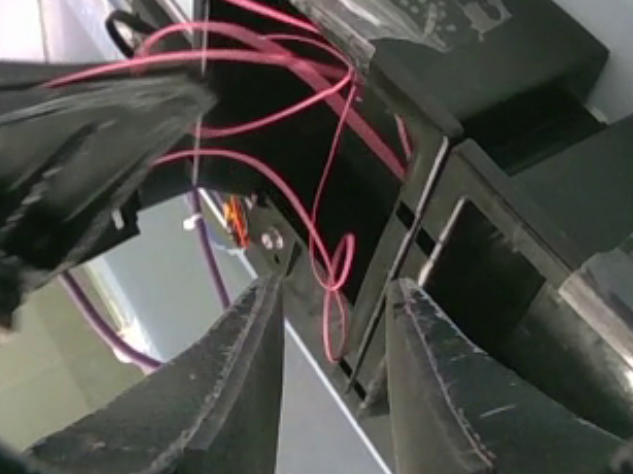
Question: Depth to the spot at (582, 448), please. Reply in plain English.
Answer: In camera coordinates, the spot at (582, 448) has a depth of 6.9cm.

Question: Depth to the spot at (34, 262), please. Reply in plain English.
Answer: In camera coordinates, the spot at (34, 262) has a depth of 26.0cm.

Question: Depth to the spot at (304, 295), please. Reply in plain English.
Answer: In camera coordinates, the spot at (304, 295) has a depth of 47.9cm.

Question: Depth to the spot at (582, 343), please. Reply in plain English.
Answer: In camera coordinates, the spot at (582, 343) has a depth of 29.1cm.

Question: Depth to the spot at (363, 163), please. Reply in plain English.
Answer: In camera coordinates, the spot at (363, 163) has a depth of 37.0cm.

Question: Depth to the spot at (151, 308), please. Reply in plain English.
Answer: In camera coordinates, the spot at (151, 308) has a depth of 82.3cm.

